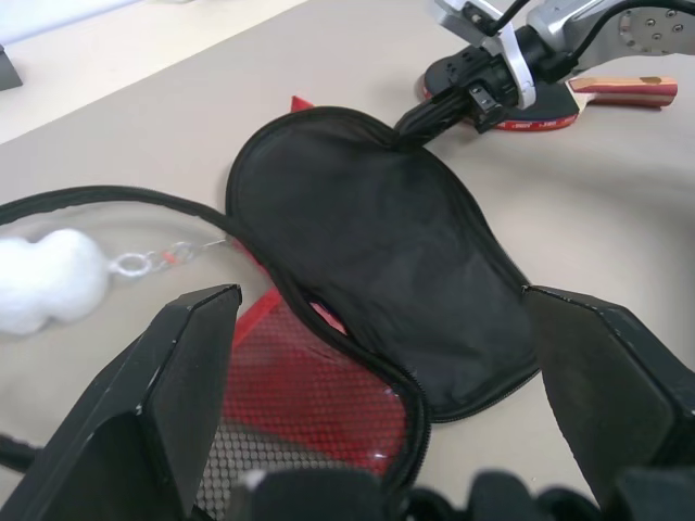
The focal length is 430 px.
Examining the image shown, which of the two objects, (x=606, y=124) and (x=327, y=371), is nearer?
(x=327, y=371)

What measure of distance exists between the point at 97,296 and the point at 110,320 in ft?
0.05

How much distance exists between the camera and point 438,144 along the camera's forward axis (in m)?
0.37

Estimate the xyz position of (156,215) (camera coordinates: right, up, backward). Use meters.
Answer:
(-0.126, 0.031, -0.282)

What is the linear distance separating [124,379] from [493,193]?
313 mm

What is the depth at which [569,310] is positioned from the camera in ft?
0.27

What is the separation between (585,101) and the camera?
1.291 feet

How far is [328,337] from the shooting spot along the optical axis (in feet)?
0.76

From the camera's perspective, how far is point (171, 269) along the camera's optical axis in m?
0.26

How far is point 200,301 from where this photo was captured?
81 mm

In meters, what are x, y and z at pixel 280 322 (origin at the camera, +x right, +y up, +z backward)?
(-0.037, -0.034, -0.238)

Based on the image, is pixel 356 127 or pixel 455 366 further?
pixel 356 127

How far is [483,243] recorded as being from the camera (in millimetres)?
285

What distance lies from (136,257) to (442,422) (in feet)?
0.67

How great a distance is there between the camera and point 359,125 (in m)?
0.34

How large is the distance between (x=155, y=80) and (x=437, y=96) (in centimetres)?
27.1

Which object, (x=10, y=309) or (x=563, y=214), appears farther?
(x=563, y=214)
